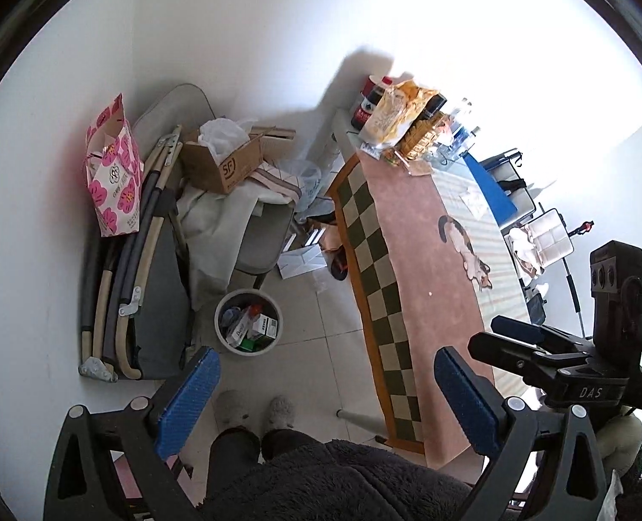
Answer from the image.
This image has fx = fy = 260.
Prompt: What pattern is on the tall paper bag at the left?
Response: Pink flowers

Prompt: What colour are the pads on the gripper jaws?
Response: The pads are blue.

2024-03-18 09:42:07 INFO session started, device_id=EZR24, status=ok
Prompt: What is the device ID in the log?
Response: The device ID is EZR24.

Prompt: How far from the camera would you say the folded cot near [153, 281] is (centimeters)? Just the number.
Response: 50.4

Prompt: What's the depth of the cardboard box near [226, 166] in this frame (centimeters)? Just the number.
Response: 63.8

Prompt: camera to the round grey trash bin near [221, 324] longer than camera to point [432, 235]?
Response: yes

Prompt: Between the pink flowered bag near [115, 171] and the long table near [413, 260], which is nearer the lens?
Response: pink flowered bag

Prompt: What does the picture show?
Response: A tilted view of a room corner with a cluttered table, a folded cot, a small bin and a person's feet, framed by black and blue gripper jaws.

